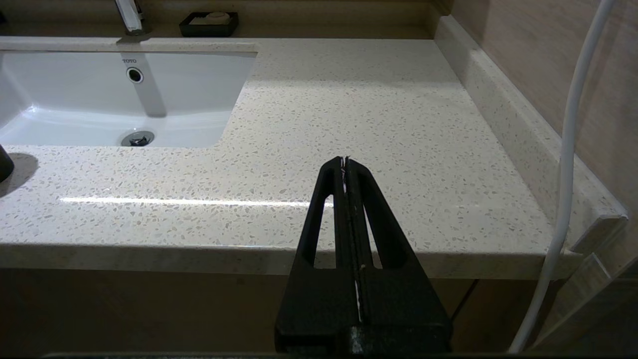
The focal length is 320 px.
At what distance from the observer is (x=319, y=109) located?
375mm

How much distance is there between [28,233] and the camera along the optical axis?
0.244 meters

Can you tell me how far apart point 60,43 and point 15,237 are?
480mm

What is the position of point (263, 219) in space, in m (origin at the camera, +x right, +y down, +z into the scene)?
(-0.044, 0.030, 0.250)

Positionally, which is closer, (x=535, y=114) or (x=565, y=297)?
(x=565, y=297)

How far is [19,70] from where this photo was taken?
580 mm

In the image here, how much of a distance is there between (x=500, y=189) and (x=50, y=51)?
2.397 ft

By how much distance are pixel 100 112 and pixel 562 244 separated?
0.735 metres

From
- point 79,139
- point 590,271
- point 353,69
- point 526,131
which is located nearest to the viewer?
point 590,271

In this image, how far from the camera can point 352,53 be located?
499 mm

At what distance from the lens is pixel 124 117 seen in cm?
61.5

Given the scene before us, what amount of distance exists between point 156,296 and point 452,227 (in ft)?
0.898

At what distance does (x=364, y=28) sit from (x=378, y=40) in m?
0.061

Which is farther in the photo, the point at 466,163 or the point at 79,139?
the point at 79,139

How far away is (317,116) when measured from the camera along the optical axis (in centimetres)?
36.3

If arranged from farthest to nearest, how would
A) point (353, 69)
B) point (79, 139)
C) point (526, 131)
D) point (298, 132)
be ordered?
point (79, 139) → point (353, 69) → point (298, 132) → point (526, 131)

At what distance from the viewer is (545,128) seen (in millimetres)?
272

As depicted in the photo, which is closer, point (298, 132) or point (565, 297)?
point (565, 297)

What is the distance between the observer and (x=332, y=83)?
425 millimetres

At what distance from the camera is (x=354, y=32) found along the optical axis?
0.569 m

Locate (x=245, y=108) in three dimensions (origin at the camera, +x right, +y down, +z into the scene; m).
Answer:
(-0.090, -0.086, 0.382)

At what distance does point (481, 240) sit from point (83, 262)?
1.006ft

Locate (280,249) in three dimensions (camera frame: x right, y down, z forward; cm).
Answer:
(-2.9, 4.9, 23.1)
